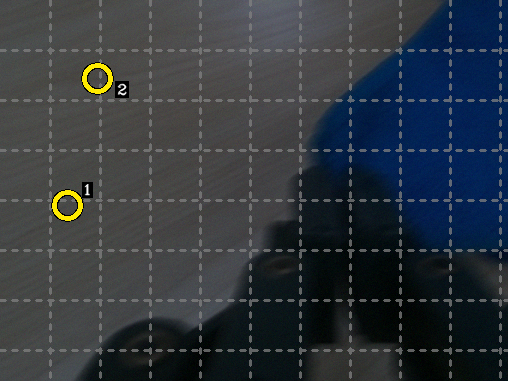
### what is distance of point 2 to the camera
17.7 cm

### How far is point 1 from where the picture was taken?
14.8 cm

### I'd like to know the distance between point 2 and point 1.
6.0 cm

